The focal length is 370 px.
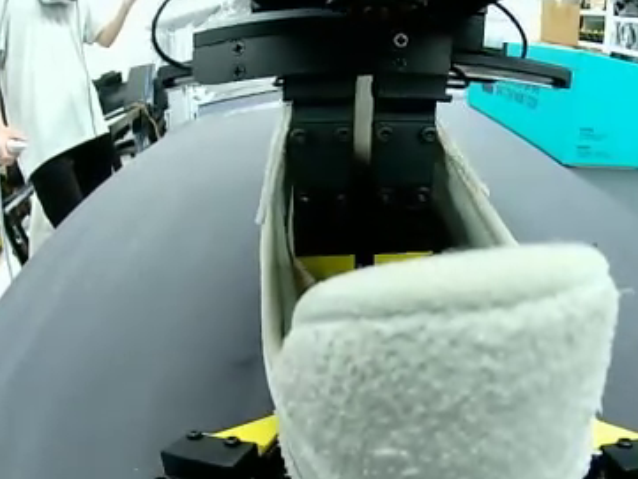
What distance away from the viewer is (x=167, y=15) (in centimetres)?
152.5

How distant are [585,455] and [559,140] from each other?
0.41 metres

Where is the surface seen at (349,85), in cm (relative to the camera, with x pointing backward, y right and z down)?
(-10.7, 0.7, -4.7)

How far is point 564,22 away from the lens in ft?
6.31

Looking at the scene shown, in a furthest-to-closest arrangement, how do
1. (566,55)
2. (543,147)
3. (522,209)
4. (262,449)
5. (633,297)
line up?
(543,147) → (566,55) → (522,209) → (633,297) → (262,449)

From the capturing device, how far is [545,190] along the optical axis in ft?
1.00

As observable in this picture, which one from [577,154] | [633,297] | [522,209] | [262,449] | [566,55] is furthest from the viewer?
[577,154]

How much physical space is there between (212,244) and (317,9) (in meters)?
0.23

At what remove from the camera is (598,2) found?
9.033 ft

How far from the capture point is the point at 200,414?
0.517 ft

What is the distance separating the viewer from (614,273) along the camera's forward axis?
0.614 ft

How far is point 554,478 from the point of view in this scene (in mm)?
45

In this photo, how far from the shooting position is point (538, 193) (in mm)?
297

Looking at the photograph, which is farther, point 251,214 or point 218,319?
point 251,214

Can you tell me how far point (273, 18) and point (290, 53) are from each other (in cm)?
1.3

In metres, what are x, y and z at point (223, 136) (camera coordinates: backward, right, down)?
(-0.647, -0.181, -0.184)

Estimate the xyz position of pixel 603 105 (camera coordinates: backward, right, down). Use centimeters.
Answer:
(-30.6, 30.1, -16.5)

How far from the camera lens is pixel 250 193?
37.6cm

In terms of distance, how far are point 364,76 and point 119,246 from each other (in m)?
0.31

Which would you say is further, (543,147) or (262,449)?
(543,147)

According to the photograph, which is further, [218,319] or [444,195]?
[218,319]

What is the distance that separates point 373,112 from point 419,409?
91 mm

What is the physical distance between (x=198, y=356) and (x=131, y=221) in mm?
252
